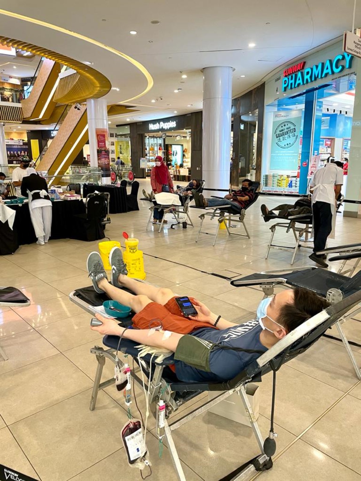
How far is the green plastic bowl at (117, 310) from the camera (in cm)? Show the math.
Opposite edges: (102, 304), (130, 314)
Real size ≈ 18.5 cm
Apparent size = √((130 − 102)² + (314 − 304)²) = 30 px
Focal length ≈ 340 px
Distance = focal length × real size / apparent size = 340 × 18.5 / 30 = 209.7 cm
